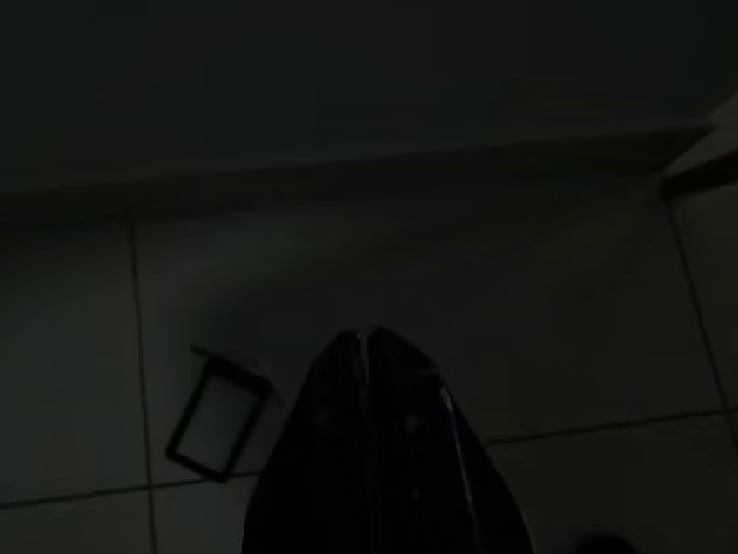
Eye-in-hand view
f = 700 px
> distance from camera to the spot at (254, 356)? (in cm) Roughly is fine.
69
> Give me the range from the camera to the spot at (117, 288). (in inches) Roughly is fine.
27
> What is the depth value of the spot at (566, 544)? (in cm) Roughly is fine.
69
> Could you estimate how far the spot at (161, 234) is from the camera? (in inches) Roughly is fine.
28
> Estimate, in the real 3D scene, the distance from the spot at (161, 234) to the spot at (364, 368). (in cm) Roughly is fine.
67
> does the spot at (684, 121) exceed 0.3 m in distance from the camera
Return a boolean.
True
